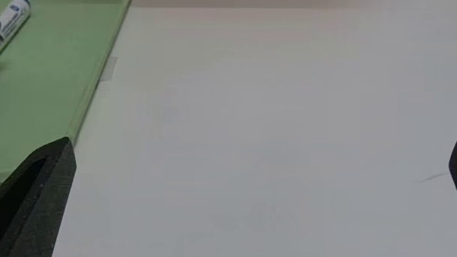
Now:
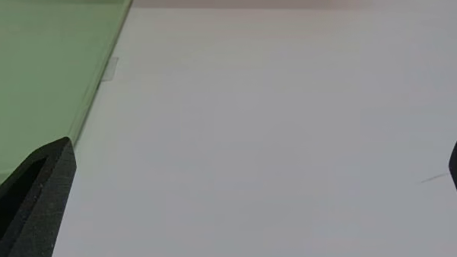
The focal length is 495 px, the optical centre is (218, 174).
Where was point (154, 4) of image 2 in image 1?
[153, 4]
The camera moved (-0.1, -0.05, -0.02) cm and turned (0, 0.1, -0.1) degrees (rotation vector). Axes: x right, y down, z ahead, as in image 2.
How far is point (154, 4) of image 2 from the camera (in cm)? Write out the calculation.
In image 1: (153, 4)
Lens distortion: small
With the camera's turn undone = (153, 4) rotated by (0, -0.1, 0.1) degrees = (152, 4)
Disparity in x = 152 - 154 = -2 px, too small to triangulate
Depth ≈ 42.0 cm
